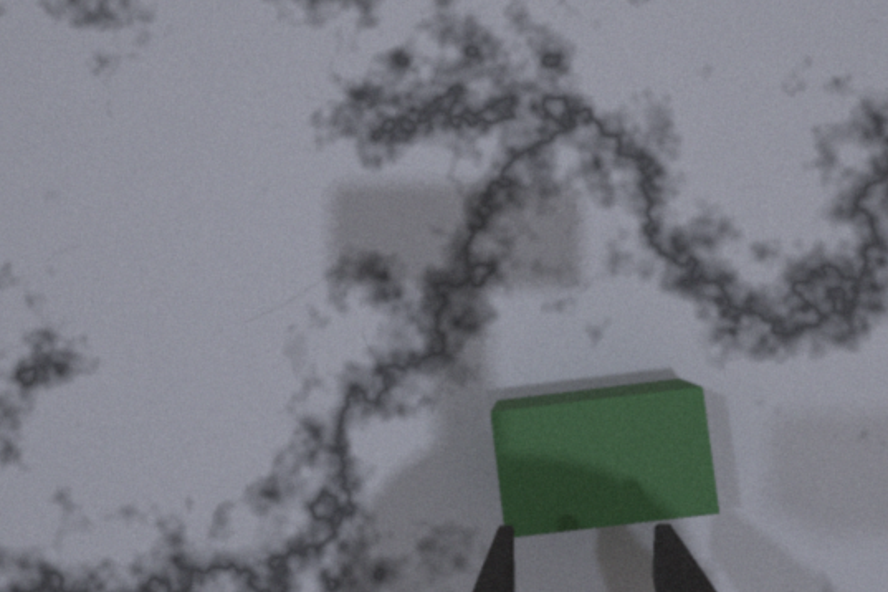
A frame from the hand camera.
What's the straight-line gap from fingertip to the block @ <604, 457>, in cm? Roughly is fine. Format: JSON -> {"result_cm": 3}
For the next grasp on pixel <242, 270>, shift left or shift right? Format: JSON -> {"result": "left"}
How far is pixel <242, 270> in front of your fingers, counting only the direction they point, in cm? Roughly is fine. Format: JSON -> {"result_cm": 7}
